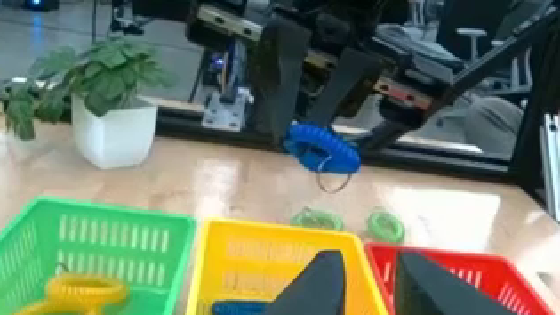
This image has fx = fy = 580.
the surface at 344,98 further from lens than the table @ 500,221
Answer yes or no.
No.
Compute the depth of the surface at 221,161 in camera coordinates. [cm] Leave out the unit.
69.6
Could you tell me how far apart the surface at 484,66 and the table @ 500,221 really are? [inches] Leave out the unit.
7.7
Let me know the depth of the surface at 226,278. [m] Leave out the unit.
0.420
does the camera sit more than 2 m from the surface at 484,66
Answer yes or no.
No.
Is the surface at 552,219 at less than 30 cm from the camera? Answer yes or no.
No.
